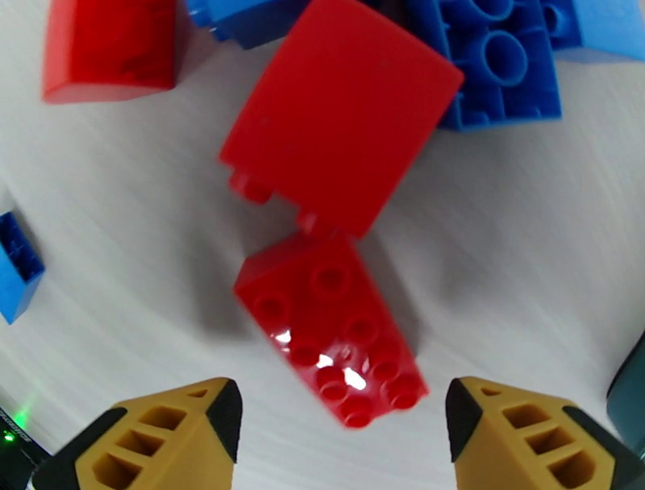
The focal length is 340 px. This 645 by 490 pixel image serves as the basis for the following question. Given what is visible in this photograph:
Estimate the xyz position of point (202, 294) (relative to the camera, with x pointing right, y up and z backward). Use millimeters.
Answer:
(-41, -17, -100)

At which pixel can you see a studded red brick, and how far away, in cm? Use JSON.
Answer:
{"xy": [330, 338], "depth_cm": 8.4}

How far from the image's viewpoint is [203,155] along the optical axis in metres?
0.086

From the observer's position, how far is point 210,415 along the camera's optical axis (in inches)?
2.72

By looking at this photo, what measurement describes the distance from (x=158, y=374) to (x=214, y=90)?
10.3 cm

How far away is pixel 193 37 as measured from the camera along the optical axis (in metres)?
0.075

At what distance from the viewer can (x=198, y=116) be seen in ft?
0.271

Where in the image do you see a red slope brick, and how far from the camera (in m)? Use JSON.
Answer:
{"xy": [339, 113], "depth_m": 0.055}

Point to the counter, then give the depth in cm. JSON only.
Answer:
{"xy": [524, 266], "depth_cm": 10.6}

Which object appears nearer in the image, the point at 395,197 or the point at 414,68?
the point at 414,68

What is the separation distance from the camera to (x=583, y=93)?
8.6 centimetres

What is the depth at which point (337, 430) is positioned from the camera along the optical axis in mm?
125

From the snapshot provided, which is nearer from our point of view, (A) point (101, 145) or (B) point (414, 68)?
(B) point (414, 68)

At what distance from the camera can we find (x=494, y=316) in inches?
4.39

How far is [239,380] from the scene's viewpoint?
0.112 m

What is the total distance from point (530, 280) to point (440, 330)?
3.9 centimetres

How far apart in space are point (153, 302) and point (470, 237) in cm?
10.5

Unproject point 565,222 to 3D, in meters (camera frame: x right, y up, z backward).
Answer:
(0.086, 0.006, -0.102)

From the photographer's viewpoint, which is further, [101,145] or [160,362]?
[160,362]

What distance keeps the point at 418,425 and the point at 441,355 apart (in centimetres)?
4.2
